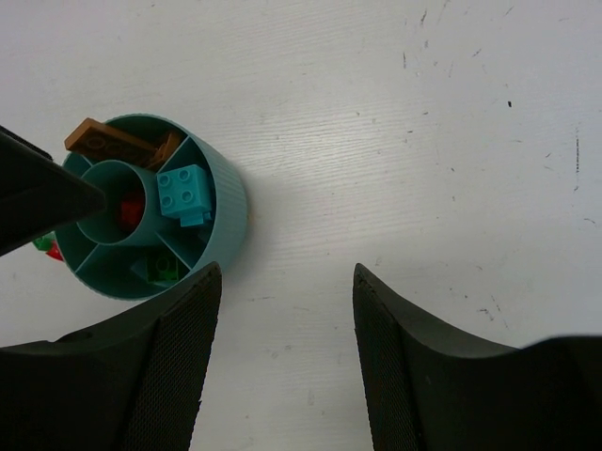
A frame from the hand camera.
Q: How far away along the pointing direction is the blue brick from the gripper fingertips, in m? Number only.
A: 0.110
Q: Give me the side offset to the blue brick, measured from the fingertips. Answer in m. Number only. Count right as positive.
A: -0.078
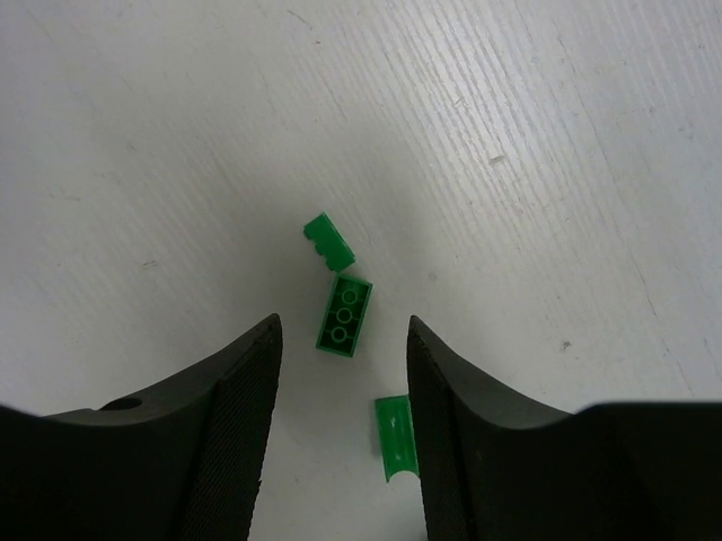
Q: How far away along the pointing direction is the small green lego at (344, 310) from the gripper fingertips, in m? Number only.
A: 0.024
